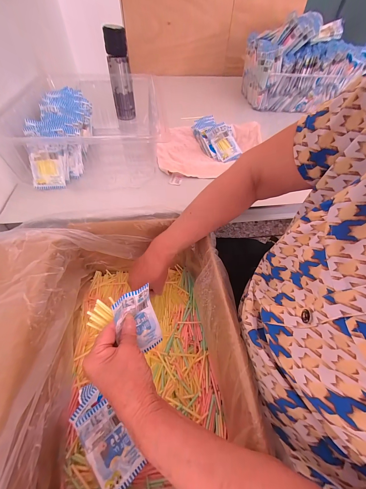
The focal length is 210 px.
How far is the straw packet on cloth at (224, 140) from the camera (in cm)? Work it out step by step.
Endpoints: (215, 124), (231, 161)
True span ≈ 11.3 cm
Span in the image = √((231 - 215)² + (161 - 124)²) = 40 px
Depth = focal length · true span / span in the image = 210 · 11.3 / 40 = 59.3 cm
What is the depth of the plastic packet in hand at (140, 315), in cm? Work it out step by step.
Endpoints: (127, 292), (144, 353)
True span ≈ 9.0 cm
Span in the image = √((144 - 127)² + (353 - 292)²) = 63 px
Depth = focal length · true span / span in the image = 210 · 9.0 / 63 = 30.0 cm
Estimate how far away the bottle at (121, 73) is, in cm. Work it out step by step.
Endpoints: (113, 24), (126, 121)
True span ≈ 32.3 cm
Span in the image = √((126 - 113)² + (121 - 24)²) = 98 px
Depth = focal length · true span / span in the image = 210 · 32.3 / 98 = 69.2 cm
